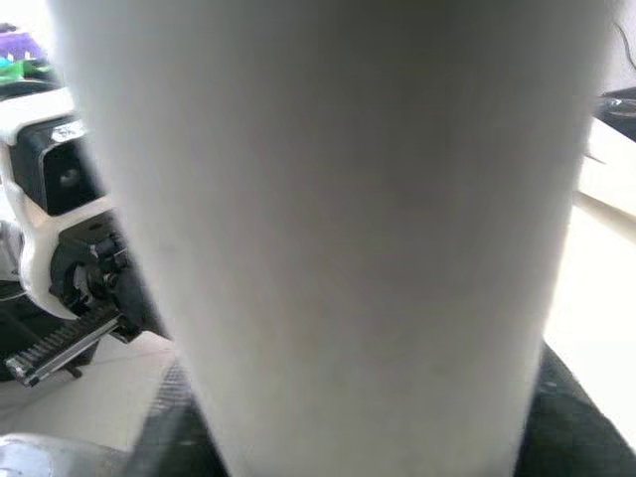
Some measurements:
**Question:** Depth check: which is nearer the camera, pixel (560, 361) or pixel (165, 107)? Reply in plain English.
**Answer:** The closer one is pixel (165, 107).

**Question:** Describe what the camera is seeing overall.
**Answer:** A pale grey, blurry object that narrows toward the bottom fills most of the view, with dark gripper parts behind its lower end. On the left is a black and white robotic device, with some purple and green items above it. The surface behind is light, and the right side is very bright.

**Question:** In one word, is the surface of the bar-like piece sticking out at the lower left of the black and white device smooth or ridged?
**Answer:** Ridged

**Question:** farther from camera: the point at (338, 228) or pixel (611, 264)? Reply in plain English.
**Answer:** It's pixel (611, 264).

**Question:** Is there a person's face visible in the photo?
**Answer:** No, there is no face in view.

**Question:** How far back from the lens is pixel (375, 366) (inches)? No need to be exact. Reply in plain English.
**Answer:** Estimated at 2 inches.

